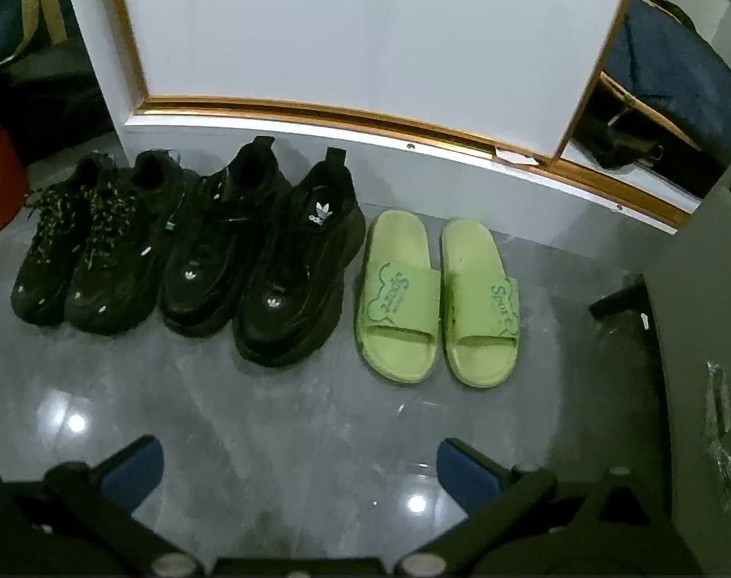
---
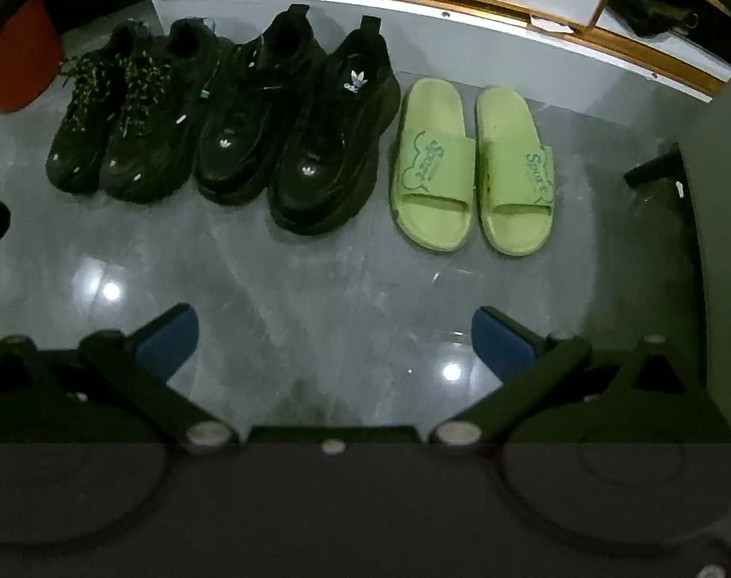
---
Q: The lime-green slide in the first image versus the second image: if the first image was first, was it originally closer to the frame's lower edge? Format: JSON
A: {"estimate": "yes"}
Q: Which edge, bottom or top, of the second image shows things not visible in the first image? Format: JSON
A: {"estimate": "bottom"}
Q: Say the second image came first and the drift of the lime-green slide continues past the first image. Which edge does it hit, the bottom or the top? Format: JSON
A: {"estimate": "the bottom"}
